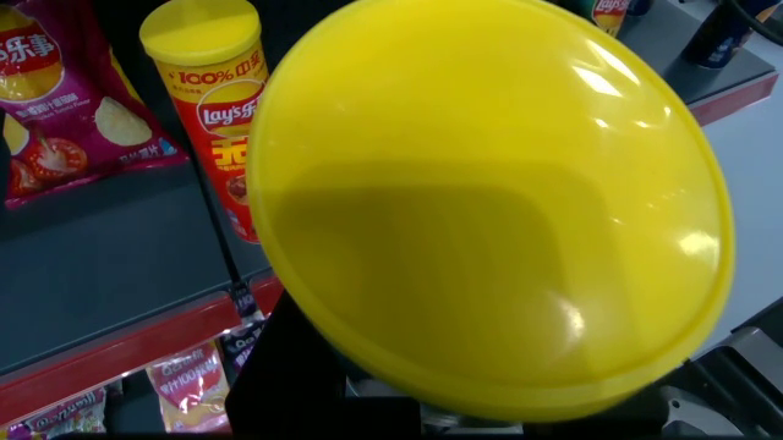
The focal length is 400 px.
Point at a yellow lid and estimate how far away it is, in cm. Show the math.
Pixel: (197, 32)
Edge pixels: (140, 33), (259, 33)
Apparent size = 259 - 140 = 119 px
Physical size ~ 6.7 cm
Distance = focal length * physical size / apparent size = 400 * 6.7 / 119 = 22.5 cm
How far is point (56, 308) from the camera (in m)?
0.341
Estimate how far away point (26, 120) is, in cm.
35.2
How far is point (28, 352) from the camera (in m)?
0.321
